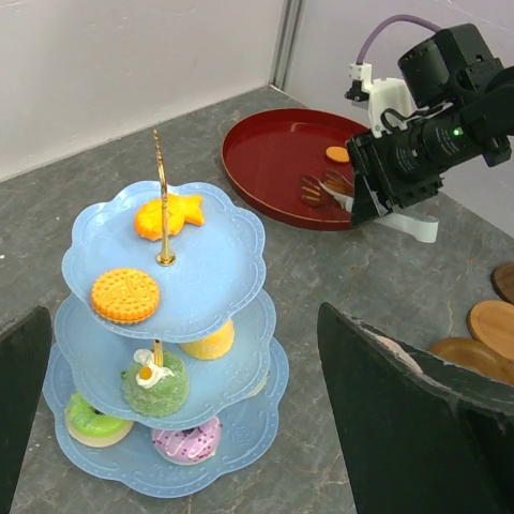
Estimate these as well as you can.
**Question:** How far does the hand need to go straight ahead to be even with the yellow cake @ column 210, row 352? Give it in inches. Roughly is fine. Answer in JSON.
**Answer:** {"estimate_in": 5}

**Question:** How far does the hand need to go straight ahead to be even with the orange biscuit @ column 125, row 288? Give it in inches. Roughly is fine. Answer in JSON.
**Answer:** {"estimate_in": 4}

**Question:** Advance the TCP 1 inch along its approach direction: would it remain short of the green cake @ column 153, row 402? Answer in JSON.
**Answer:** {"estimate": true}

